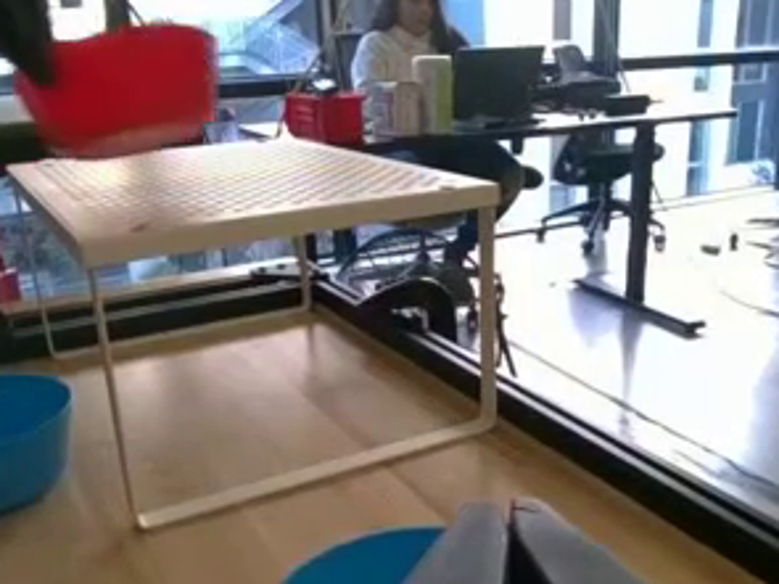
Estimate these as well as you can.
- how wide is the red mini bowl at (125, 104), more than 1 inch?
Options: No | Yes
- Yes
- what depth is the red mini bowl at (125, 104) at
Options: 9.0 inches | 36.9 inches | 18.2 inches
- 18.2 inches
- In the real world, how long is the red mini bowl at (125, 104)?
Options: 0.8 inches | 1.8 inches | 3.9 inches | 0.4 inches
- 3.9 inches
